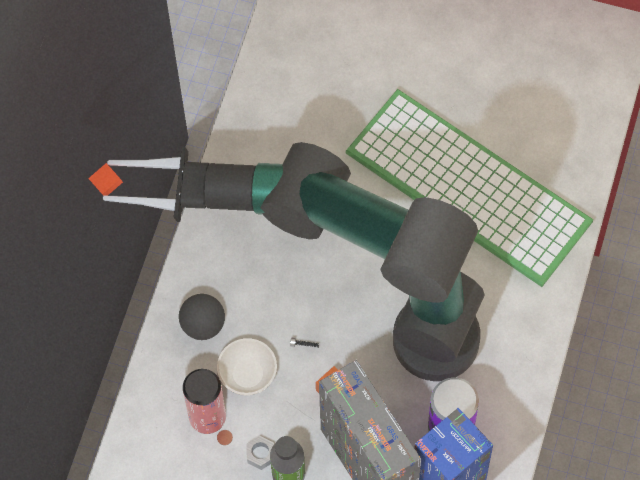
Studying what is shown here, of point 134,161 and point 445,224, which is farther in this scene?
point 134,161

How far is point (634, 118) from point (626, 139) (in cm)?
8.3

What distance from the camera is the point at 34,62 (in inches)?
121.09

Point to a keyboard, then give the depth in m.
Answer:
(471, 185), 3.191 m

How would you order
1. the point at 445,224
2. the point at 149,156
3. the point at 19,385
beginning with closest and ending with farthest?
the point at 445,224 < the point at 19,385 < the point at 149,156

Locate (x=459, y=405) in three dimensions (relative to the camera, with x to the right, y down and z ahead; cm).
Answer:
(19.0, 22.6, 294.3)

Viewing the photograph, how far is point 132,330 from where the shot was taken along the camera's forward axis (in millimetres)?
4137

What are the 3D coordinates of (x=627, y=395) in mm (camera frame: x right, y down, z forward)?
(580, 293, 4072)

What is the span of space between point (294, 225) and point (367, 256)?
155 millimetres

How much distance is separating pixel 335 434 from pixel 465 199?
1.430ft

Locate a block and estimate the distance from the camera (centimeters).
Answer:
(105, 180), 310.8 centimeters

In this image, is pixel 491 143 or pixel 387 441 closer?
pixel 387 441

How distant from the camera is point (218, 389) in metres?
2.945

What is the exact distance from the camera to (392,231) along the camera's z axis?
2835 millimetres

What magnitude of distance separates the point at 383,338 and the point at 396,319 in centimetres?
4.1

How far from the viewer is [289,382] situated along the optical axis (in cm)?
308.8

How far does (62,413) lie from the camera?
3.844 metres

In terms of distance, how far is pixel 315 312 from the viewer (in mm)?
3130

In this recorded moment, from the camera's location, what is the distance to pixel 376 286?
3144 mm
